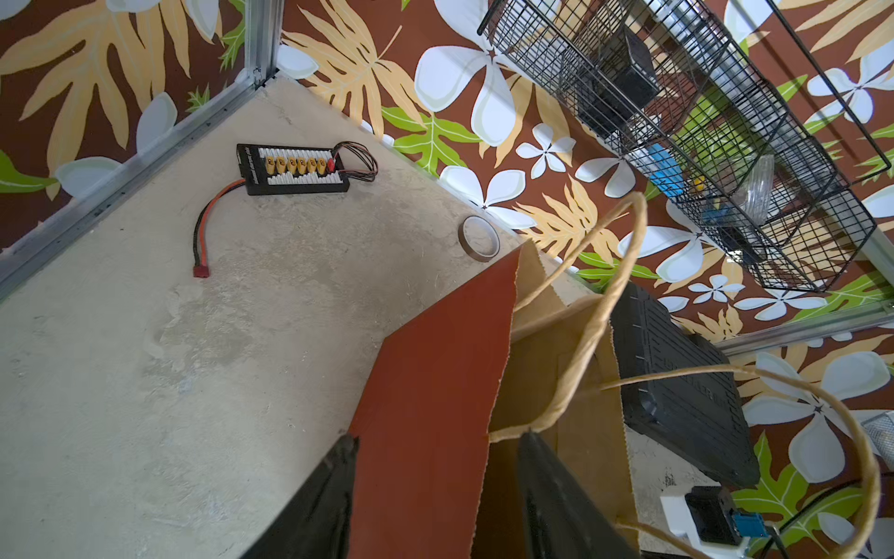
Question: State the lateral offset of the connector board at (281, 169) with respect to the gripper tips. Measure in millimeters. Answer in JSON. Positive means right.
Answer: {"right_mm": -226}

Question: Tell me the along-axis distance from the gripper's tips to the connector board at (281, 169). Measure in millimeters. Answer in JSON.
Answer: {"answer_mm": 387}

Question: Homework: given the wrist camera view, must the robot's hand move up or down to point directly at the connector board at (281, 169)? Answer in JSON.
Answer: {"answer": "up"}

